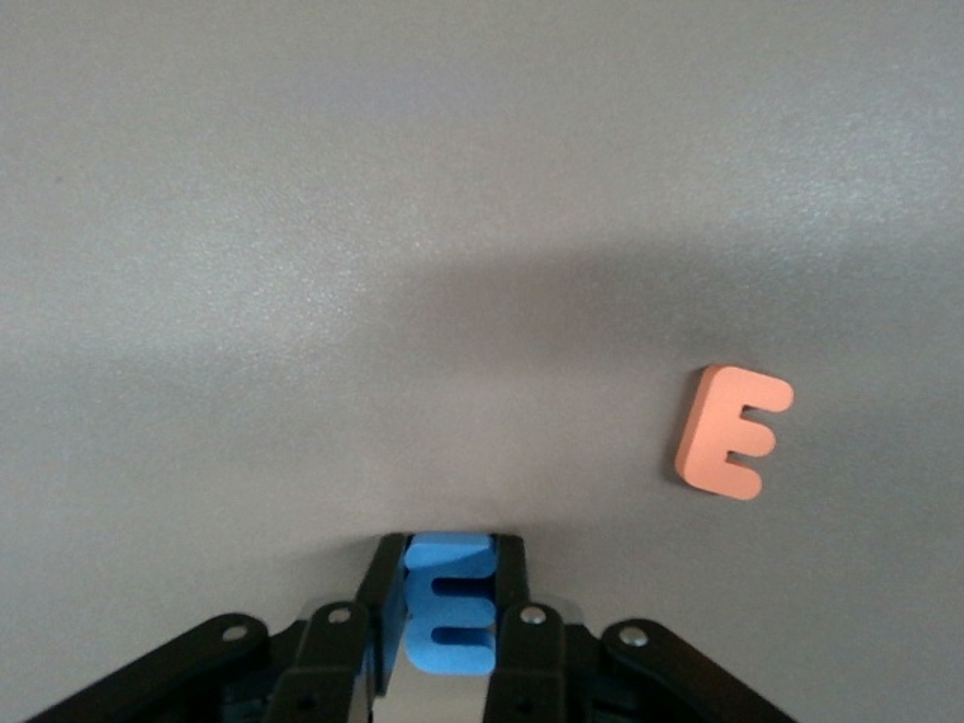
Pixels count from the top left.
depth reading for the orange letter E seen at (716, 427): 143 mm.
